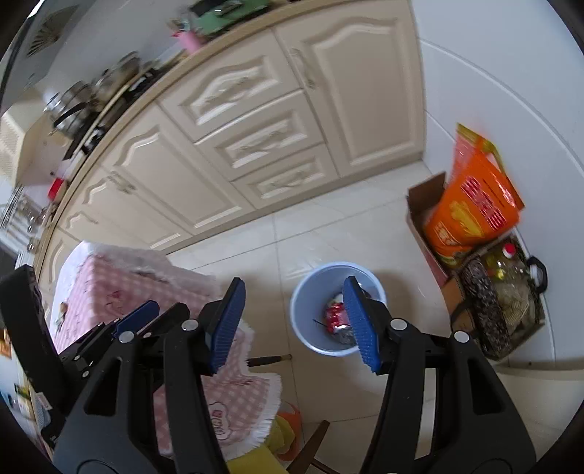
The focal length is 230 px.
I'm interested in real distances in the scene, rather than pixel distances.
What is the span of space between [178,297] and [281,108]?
60.3 centimetres

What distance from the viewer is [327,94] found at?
2.033 feet

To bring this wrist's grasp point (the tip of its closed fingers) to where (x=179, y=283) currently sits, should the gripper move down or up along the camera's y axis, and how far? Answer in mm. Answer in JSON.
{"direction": "down", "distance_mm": 92}

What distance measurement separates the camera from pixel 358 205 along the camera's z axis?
95.2 cm

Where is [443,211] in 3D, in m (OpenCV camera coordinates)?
(0.449, -0.039, 0.568)

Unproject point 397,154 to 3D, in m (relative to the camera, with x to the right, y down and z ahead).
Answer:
(0.444, -0.299, 0.864)

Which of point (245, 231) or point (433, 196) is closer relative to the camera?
point (433, 196)

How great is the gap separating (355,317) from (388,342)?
0.027m

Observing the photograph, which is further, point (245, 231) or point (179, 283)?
point (245, 231)

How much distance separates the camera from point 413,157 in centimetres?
90.5

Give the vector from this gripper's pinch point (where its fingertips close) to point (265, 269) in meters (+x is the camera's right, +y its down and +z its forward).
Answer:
(-0.125, 0.164, 0.853)

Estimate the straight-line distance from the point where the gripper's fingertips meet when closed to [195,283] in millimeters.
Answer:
429

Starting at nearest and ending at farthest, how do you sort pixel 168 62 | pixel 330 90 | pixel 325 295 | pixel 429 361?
pixel 429 361 → pixel 330 90 → pixel 325 295 → pixel 168 62

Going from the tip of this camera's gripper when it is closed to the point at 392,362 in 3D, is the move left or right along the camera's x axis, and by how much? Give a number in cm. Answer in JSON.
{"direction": "right", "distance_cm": 3.3}

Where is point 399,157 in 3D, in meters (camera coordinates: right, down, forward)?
(0.465, -0.292, 0.882)

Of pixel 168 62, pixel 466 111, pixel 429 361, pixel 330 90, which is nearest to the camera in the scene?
pixel 429 361

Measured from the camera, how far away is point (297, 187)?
97.0 cm

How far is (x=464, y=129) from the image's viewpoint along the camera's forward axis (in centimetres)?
42.5

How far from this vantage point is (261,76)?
1.783 feet

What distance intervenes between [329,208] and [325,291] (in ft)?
1.394

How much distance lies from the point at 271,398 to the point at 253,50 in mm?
862

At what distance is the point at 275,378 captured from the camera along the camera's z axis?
0.473 metres

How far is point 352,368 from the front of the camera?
25.51 inches

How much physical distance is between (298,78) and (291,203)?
599 mm

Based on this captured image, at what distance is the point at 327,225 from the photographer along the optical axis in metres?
0.969

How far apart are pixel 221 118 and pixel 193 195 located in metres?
0.398

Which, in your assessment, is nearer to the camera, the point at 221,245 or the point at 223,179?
the point at 223,179
